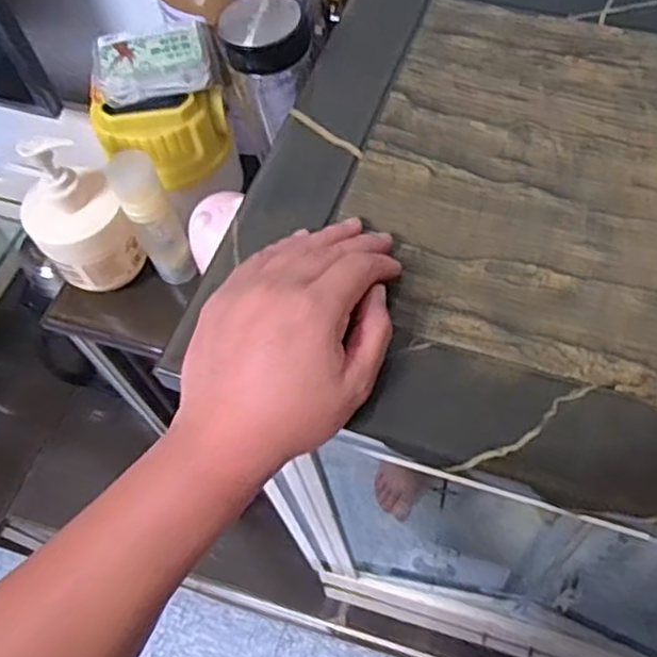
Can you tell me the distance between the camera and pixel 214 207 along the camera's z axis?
52.1 centimetres

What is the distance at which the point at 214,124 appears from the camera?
23.07 inches

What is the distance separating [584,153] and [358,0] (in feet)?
0.72

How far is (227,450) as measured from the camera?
0.36 meters

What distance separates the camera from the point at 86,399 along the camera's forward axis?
135.5 centimetres

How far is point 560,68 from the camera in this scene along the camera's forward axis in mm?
507

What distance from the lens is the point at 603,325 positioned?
408 mm

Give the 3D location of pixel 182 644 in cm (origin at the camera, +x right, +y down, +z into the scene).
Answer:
(-28.1, 62.0, 142.8)

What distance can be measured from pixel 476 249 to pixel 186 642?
4.071ft

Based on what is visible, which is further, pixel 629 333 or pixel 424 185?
pixel 424 185

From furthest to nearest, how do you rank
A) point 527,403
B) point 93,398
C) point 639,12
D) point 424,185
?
point 93,398 > point 639,12 > point 424,185 > point 527,403

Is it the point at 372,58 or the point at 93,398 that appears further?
the point at 93,398

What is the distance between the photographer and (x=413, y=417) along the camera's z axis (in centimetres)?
39.9

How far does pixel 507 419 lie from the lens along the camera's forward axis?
0.39 m

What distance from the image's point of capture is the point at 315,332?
360 mm

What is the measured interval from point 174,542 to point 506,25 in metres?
0.43

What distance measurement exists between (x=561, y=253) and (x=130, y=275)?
1.178ft

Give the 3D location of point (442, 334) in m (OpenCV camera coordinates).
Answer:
(0.068, 0.004, 0.414)

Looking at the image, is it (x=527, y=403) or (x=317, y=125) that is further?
(x=317, y=125)

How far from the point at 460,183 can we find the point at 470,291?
83 mm

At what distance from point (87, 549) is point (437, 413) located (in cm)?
19.1

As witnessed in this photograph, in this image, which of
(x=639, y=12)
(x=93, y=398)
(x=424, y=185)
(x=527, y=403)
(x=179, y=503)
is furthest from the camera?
(x=93, y=398)

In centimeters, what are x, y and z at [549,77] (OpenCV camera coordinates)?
(16.1, -18.1, 50.5)
